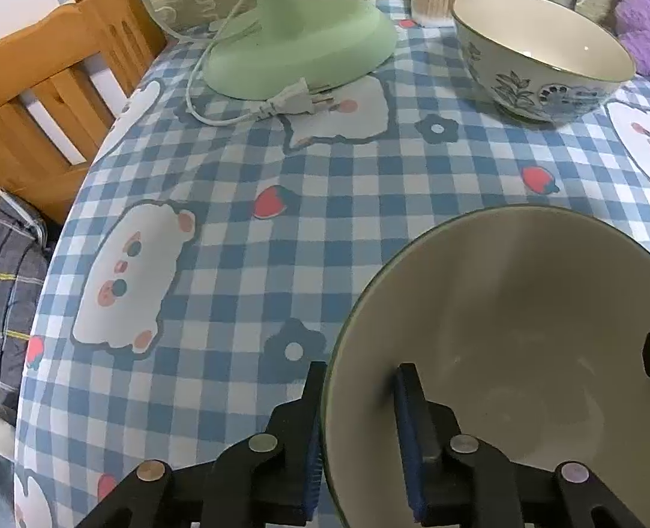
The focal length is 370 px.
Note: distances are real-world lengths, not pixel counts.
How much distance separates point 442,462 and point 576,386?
89mm

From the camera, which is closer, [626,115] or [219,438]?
[219,438]

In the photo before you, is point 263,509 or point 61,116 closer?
point 263,509

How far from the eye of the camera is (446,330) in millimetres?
130

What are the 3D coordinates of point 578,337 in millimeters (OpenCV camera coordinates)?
(98, 28, 116)

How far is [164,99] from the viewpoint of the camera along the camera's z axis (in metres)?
0.277

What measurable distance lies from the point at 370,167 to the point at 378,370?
13.6 centimetres

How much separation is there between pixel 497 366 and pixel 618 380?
52 mm

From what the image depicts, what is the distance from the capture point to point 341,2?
11.31 inches

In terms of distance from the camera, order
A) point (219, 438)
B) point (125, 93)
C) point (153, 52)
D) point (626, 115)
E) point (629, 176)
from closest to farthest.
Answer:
point (219, 438) < point (629, 176) < point (626, 115) < point (153, 52) < point (125, 93)

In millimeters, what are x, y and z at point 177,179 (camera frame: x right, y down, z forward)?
(-99, -56, 227)

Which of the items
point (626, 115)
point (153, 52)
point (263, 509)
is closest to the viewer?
point (263, 509)

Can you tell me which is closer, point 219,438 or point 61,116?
point 219,438

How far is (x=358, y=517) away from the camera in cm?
7.4

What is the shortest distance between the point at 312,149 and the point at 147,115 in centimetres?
16.2

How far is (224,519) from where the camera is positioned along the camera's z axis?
0.054 meters

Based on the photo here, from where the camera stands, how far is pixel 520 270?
4.66 inches

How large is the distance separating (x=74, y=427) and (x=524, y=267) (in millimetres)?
237

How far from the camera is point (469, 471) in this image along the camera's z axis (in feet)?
0.211

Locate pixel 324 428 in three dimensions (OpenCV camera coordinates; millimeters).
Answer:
(-1, 40, 85)

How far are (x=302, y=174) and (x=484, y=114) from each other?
0.435 feet

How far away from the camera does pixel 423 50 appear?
0.263 m

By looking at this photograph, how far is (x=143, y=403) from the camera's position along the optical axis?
162 mm
